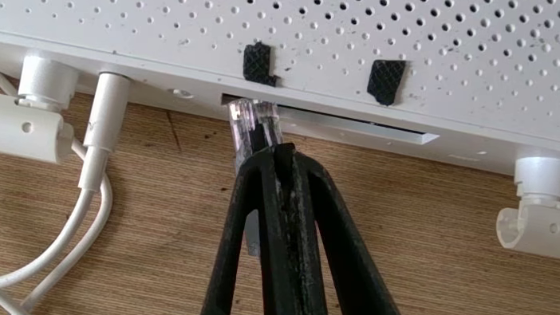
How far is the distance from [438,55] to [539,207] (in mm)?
46

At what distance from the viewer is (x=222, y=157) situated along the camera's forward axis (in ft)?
0.491

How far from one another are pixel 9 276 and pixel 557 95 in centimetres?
13.6

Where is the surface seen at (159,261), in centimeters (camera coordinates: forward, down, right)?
(14.2, 2.9, -3.4)

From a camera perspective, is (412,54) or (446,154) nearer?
(412,54)

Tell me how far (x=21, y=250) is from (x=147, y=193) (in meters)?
0.038

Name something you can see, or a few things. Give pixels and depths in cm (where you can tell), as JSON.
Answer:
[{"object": "ethernet cable", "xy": [252, 125]}, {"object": "router", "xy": [333, 2], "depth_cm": 12.4}]

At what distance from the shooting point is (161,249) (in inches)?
5.63

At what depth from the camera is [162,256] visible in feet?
0.468

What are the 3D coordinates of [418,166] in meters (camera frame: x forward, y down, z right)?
(0.158, 0.003, 0.040)

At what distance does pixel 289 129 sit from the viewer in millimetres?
148

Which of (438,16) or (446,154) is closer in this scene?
(438,16)

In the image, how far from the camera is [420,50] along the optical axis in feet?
0.410

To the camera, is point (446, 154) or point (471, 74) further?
point (446, 154)

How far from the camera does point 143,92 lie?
0.137 m

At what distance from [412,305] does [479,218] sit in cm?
3.3

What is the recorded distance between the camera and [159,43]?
118 mm

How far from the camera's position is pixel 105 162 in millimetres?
123
